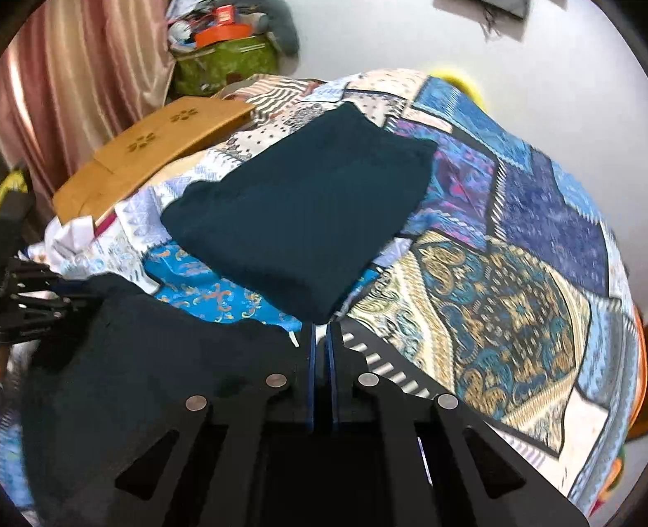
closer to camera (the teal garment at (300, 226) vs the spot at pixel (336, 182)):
The teal garment at (300, 226)
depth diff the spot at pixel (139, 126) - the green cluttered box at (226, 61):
-15.5in
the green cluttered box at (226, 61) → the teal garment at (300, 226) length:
48.8in
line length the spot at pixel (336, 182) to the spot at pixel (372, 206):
2.3in
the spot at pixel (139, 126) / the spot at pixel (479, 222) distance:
31.3in
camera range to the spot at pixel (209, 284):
9.5in
